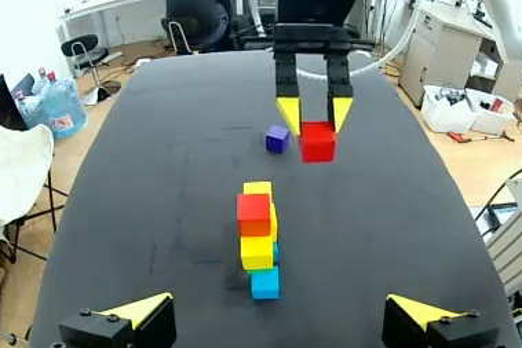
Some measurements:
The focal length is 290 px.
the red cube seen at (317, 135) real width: 0.032 m
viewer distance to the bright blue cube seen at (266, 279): 0.312 m
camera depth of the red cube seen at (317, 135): 0.267 m
